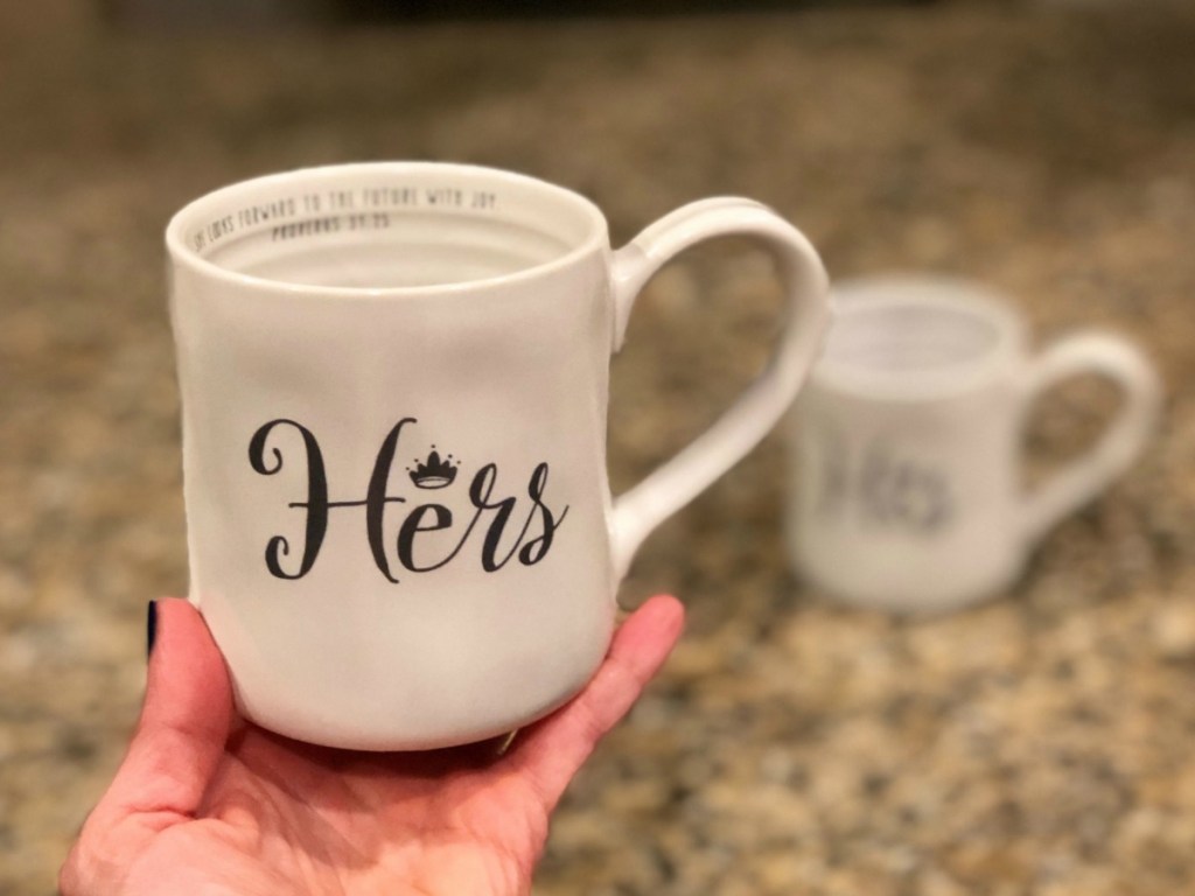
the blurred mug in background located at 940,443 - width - 10 cm
